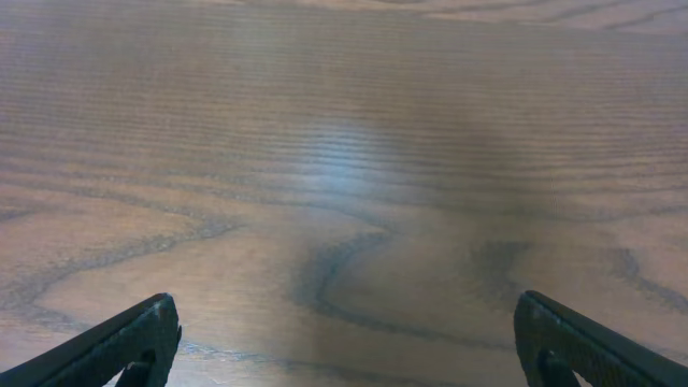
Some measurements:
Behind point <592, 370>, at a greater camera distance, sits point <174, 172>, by 13 cm.
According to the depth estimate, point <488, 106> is 23 cm from the camera.
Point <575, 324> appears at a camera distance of 7 cm.
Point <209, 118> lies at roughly 22 cm from the camera.
